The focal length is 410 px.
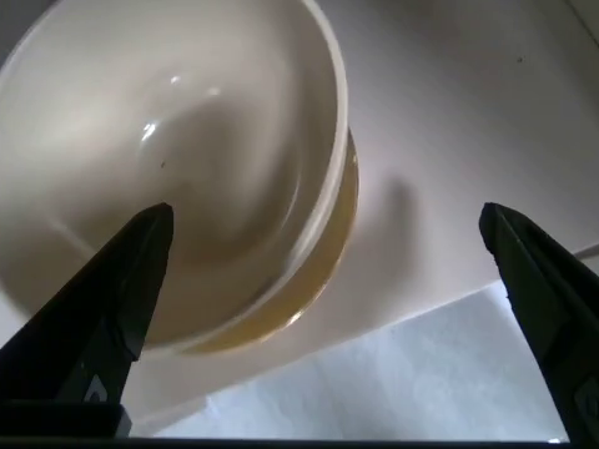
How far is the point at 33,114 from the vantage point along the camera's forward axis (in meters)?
0.156

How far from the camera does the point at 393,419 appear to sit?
1.758ft

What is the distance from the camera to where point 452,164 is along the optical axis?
0.183m

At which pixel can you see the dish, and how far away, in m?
(320,270), 0.179 m

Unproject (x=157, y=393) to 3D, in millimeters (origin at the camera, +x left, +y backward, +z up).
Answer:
(68, -197, -81)

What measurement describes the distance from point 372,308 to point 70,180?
0.454ft

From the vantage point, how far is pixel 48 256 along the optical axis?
6.30 inches

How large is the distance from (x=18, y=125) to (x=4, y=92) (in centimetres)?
1.2

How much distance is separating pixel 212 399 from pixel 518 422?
0.461 metres

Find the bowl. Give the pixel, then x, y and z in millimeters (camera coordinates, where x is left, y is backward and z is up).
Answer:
[162,175], at (59, -179, 22)

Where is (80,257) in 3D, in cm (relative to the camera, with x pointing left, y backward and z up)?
(8.9, -16.7, -1.3)

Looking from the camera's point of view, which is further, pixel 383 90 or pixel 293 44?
pixel 383 90

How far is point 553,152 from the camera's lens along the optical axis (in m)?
0.172

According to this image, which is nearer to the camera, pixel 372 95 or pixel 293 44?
pixel 293 44

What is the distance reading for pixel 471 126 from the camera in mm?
183

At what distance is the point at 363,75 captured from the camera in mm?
202

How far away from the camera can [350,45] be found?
207 millimetres

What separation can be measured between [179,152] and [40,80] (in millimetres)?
56
